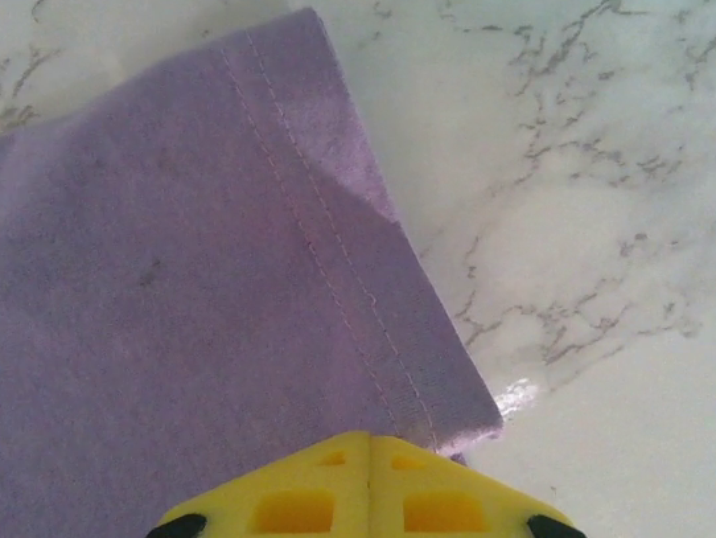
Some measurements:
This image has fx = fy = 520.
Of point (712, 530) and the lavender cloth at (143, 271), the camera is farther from point (712, 530).
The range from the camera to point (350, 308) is 12.2 cm.
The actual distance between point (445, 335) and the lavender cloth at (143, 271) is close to 7.2 cm.
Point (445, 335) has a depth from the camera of 12.3 cm.
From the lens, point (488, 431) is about 12.2 cm away.
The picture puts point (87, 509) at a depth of 12.6 cm.
